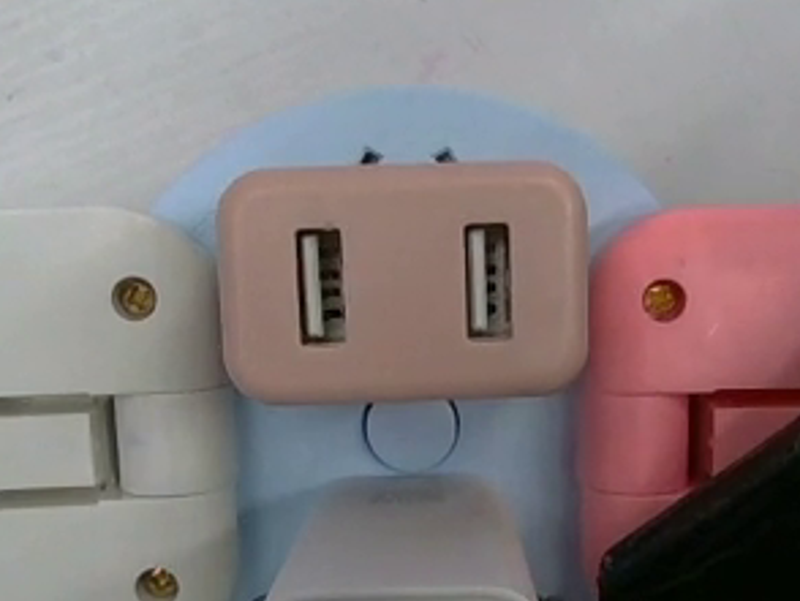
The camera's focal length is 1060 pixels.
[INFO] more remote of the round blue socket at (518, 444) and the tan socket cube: round blue socket
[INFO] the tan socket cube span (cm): 4
